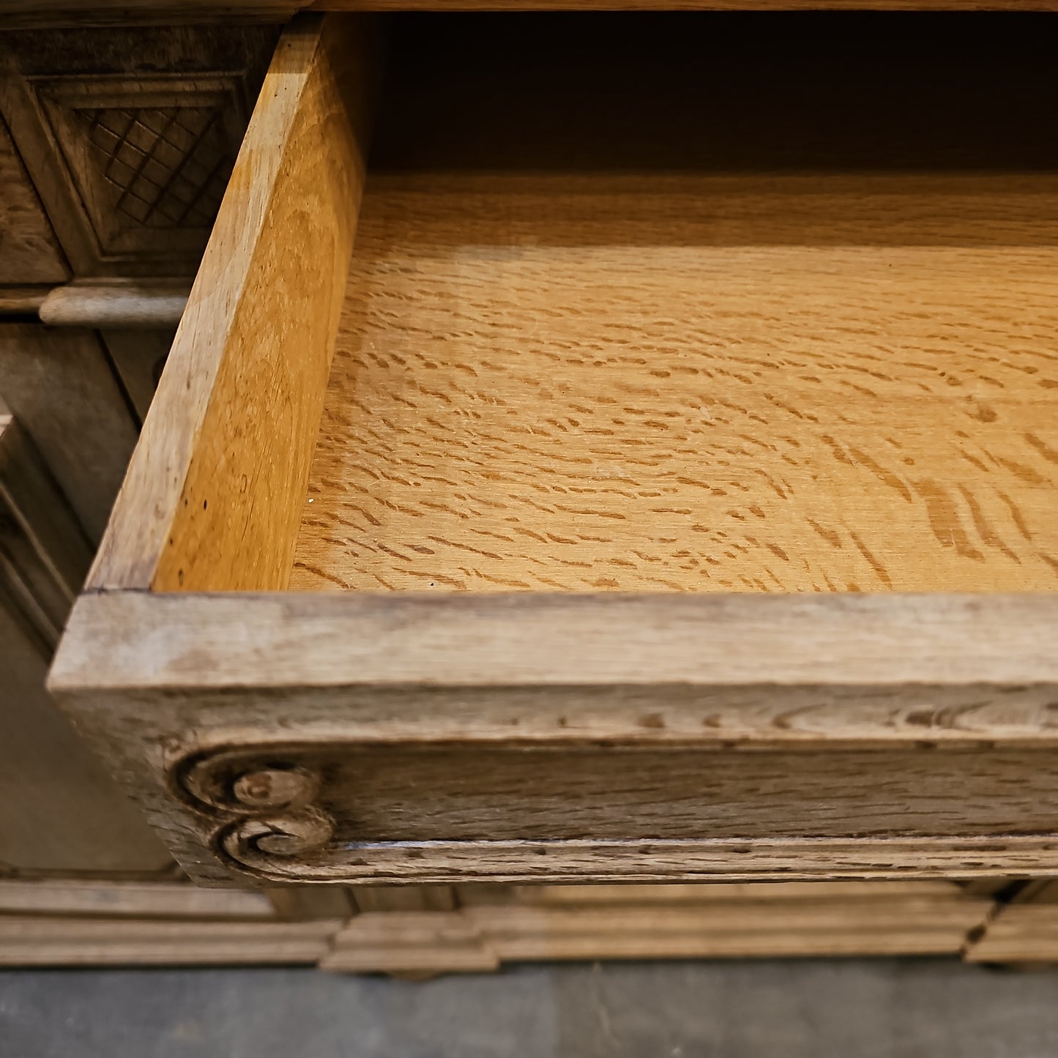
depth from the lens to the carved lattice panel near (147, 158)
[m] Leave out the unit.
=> 1.011
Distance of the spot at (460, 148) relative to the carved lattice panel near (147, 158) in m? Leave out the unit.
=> 0.253
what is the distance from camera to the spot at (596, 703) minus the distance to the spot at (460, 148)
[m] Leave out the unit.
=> -0.410
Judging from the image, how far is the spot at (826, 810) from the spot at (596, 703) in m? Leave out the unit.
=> 0.174
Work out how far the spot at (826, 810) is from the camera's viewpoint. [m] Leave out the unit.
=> 0.824
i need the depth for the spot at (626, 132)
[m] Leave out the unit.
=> 1.164
